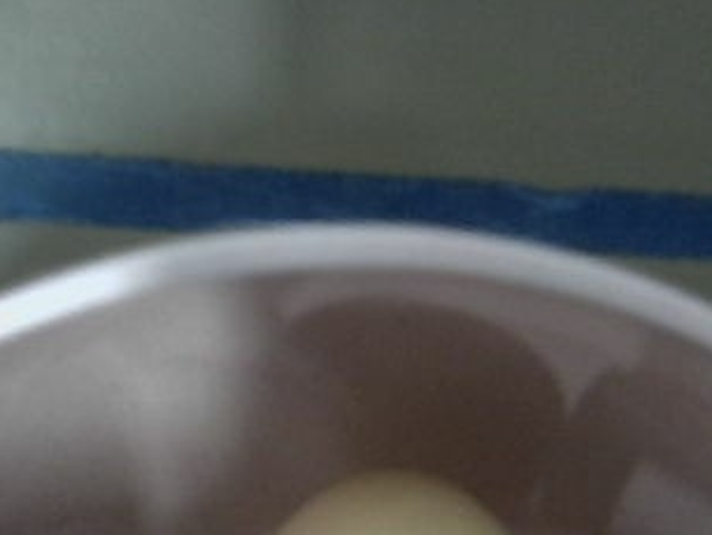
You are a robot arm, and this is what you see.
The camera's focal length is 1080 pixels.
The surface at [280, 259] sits 114 millimeters from the camera.
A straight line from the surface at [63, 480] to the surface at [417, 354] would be 56 millimeters long.
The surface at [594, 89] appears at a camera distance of 169 millimeters.
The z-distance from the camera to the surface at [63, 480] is 157 millimeters.
